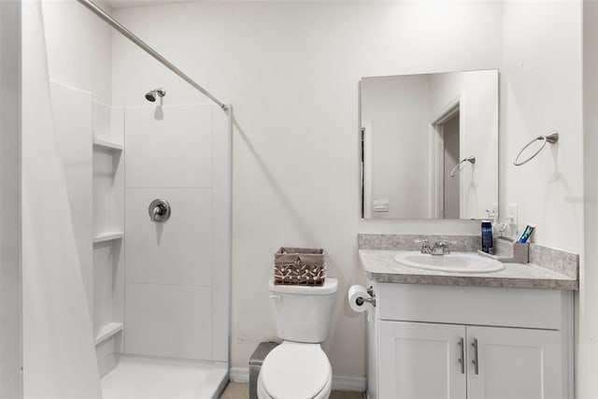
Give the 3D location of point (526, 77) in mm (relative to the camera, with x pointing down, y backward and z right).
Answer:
(-616, -1539, 1144)

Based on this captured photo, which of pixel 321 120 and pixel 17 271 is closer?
pixel 17 271

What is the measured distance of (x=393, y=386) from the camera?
129cm

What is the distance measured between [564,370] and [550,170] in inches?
32.1

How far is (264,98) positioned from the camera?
1974mm

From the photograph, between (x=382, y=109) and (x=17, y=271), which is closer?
(x=17, y=271)

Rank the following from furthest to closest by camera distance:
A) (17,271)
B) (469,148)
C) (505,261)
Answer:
(469,148) → (505,261) → (17,271)

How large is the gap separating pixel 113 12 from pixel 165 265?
1771mm

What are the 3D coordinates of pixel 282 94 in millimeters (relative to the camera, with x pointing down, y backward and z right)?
(-670, -1960, -105)

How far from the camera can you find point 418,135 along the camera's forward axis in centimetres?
183

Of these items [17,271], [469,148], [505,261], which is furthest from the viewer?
[469,148]

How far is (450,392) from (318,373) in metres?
0.55

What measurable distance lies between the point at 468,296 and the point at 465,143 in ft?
3.16

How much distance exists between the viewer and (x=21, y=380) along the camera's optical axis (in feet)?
2.07

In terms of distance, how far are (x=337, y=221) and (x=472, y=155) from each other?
34.7 inches

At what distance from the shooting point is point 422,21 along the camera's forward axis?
1.86m

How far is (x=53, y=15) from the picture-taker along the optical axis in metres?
1.68

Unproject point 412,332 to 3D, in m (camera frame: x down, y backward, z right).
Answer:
(0.56, -1.28, 0.48)

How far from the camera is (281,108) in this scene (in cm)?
196

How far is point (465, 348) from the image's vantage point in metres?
1.25

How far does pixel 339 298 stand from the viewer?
1.90 meters

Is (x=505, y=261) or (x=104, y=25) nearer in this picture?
(x=505, y=261)

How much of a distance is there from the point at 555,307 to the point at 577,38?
105 centimetres
